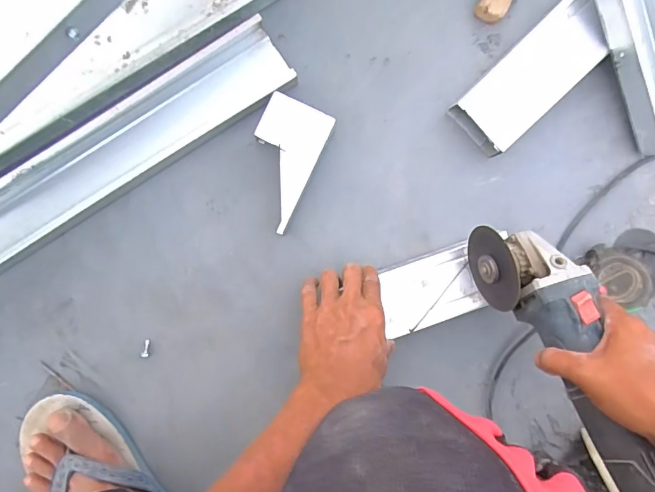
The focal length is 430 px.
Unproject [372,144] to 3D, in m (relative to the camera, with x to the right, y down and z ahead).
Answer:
(0.054, -0.122, 0.514)

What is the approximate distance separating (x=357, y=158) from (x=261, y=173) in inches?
4.55

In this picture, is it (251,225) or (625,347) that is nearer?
(625,347)

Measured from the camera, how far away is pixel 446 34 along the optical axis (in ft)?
1.69

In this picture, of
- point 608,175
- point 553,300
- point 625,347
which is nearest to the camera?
point 625,347

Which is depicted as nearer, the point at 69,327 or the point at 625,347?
the point at 625,347

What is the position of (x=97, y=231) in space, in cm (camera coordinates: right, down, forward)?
(-26.4, -1.6, 49.2)

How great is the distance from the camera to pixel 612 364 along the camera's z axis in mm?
349

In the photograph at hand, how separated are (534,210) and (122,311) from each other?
0.51m

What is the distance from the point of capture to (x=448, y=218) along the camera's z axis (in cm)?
51.7

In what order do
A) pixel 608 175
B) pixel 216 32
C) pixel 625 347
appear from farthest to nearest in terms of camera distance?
pixel 608 175
pixel 216 32
pixel 625 347

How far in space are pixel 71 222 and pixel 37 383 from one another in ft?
0.64

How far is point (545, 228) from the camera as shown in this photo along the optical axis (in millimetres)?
523

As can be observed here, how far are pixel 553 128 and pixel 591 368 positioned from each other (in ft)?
0.94

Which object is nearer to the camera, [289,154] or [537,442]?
[289,154]

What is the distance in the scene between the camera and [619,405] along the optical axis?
33.7 centimetres

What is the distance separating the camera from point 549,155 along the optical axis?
51.3cm

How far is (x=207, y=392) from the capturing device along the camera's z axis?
0.51 meters

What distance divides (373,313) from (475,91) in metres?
0.28

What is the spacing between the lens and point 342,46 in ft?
1.67

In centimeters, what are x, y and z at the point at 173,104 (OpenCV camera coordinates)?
(-22.3, -20.5, 62.2)

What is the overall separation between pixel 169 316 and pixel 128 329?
0.163 feet

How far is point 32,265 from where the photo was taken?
485 millimetres
